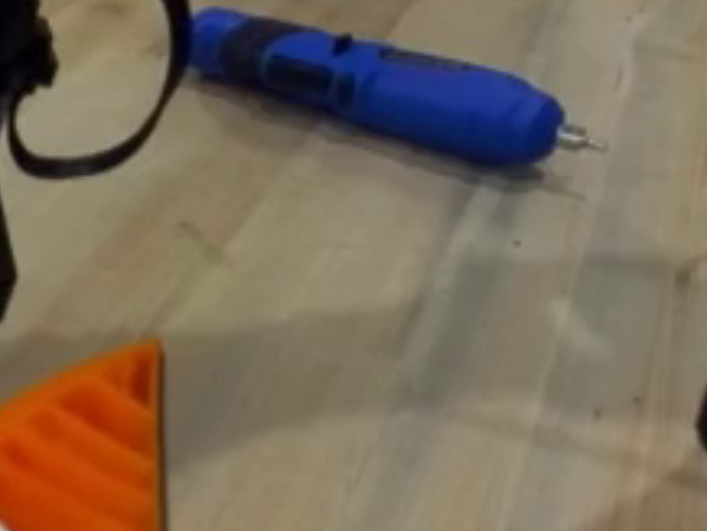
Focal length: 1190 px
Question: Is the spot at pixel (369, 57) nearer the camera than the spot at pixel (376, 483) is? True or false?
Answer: False

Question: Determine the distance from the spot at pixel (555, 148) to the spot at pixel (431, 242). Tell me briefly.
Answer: About 0.137 metres, straight-line.

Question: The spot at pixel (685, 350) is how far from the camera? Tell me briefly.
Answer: It's roughly 0.517 metres from the lens.

